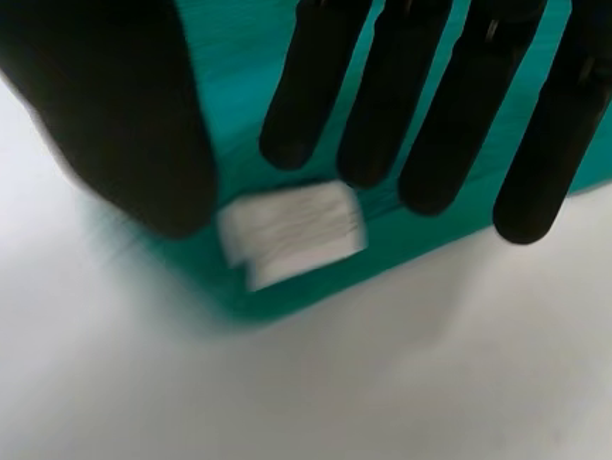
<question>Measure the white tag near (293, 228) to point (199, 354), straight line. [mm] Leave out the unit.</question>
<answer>51</answer>
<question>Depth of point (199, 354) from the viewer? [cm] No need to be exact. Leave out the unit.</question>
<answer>18</answer>
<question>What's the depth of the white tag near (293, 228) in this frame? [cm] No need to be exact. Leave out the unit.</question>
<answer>19</answer>
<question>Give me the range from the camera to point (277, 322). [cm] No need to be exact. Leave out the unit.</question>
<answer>18</answer>
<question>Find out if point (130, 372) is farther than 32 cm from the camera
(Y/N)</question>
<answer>N.</answer>
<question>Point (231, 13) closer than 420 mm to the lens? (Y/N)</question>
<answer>Y.</answer>
